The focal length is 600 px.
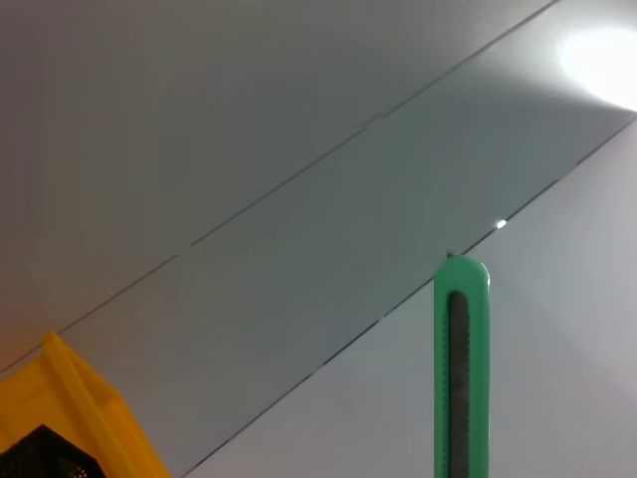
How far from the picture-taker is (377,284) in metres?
0.861

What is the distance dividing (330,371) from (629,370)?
0.428m

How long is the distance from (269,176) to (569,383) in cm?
57.5

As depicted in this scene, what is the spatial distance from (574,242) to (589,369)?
221 mm

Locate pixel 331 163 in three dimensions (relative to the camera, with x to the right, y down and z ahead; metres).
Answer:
(0.021, -0.079, 0.616)

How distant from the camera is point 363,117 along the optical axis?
601 mm

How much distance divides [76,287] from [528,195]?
2.502 feet

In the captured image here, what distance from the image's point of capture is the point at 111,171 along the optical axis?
1.480ft

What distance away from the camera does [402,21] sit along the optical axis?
54.9 cm

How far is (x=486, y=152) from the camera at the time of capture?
82.2cm

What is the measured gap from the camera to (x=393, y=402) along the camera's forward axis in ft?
2.869

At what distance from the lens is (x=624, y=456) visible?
814 millimetres

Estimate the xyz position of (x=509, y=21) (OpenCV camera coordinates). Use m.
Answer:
(0.212, -0.237, 0.658)

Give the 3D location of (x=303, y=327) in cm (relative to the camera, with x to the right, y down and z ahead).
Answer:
(-1.1, 11.3, 79.9)

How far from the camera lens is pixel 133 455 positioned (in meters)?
0.530

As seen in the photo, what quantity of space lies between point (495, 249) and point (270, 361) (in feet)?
1.438

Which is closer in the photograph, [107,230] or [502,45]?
[107,230]

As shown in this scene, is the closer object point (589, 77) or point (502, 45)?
point (502, 45)

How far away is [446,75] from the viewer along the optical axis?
0.647 m

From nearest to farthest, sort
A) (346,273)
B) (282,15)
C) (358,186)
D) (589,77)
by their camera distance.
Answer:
(282,15) → (358,186) → (346,273) → (589,77)

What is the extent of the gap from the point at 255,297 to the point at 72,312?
21.4cm

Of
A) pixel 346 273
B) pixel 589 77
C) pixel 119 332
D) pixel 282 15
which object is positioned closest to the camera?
pixel 282 15

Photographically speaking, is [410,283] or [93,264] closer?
[93,264]
